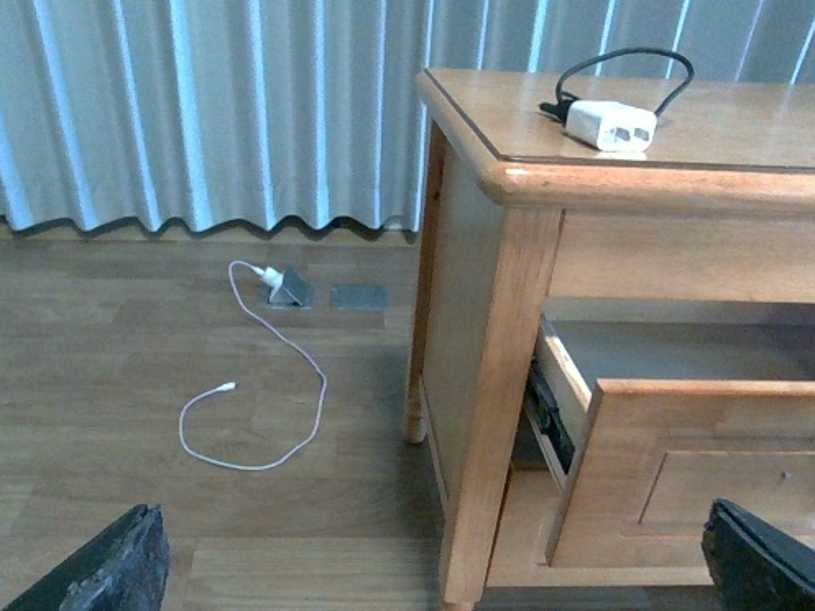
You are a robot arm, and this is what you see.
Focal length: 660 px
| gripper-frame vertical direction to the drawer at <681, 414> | down |
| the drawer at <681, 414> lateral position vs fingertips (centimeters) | right 17.4 |
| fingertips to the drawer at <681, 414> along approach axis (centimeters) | 24.1 |
